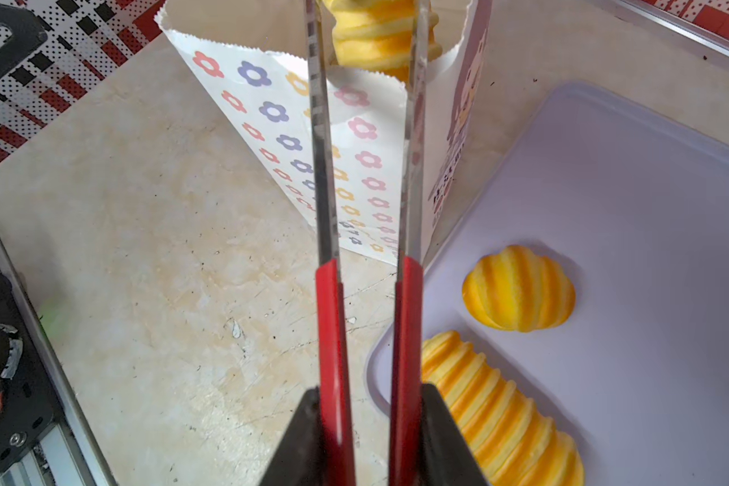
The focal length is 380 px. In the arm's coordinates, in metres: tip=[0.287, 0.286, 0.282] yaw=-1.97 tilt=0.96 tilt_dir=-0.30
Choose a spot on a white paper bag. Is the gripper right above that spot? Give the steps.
White paper bag: pixel (229, 1)
Where the gripper would land: (365, 418)
Offset right in the image ≈ -0.074 m
Offset up in the image ≈ 0.180 m
Image right, in the arm's axes = (cos(yaw), sin(yaw)) = (cos(-1.97), sin(-1.97)) = (-0.389, -0.921)
Image up, in the arm's axes = (-sin(yaw), cos(yaw)) = (0.921, -0.389)
Move = offset right × image right + offset up × image up = -0.074 × (-0.389, -0.921) + 0.180 × (0.921, -0.389) = (0.195, -0.002) m
Target = tip + move = (0.287, 0.286) + (0.195, -0.002) = (0.482, 0.284) m
Distance to move = √(0.195² + (-0.002)²) = 0.195 m
Lined up (within 0.02 m)? 0.195 ≥ 0.02, so no
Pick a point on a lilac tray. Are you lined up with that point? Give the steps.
Lilac tray: pixel (692, 241)
Where the gripper would land: (365, 418)
Offset right in the image ≈ 0.262 m
Offset up in the image ≈ 0.129 m
Image right, in the arm's axes = (cos(yaw), sin(yaw)) = (cos(-1.97), sin(-1.97)) = (-0.389, -0.921)
Image up, in the arm's axes = (-sin(yaw), cos(yaw)) = (0.921, -0.389)
Move = offset right × image right + offset up × image up = 0.262 × (-0.389, -0.921) + 0.129 × (0.921, -0.389) = (0.017, -0.291) m
Target = tip + move = (0.287, 0.286) + (0.017, -0.291) = (0.304, -0.005) m
Distance to move = √(0.017² + (-0.291)²) = 0.291 m
Lined up (within 0.02 m)? 0.291 ≥ 0.02, so no
